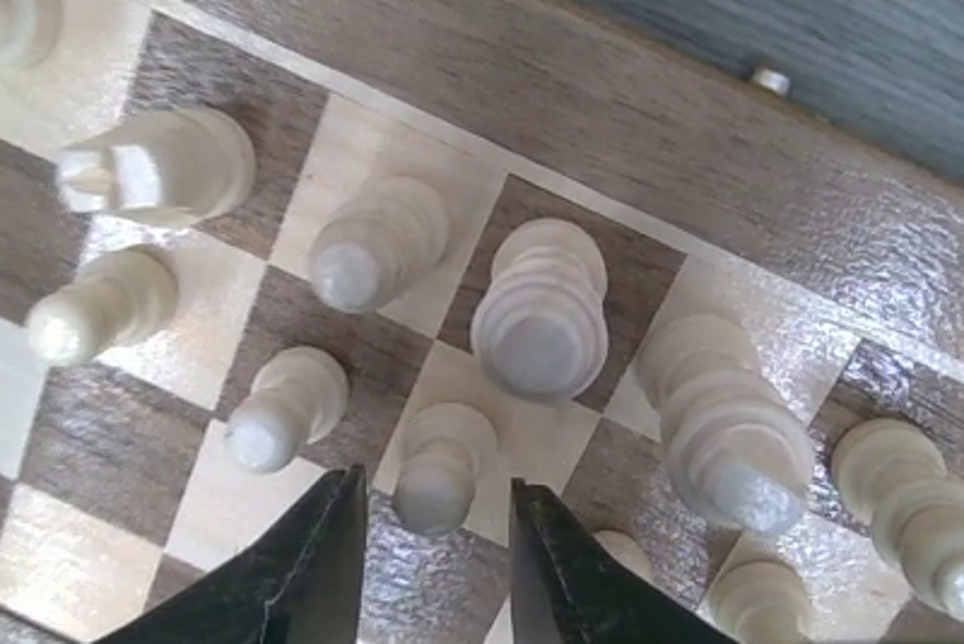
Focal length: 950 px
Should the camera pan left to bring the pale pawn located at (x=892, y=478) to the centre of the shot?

no

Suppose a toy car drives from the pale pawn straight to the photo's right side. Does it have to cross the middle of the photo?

no

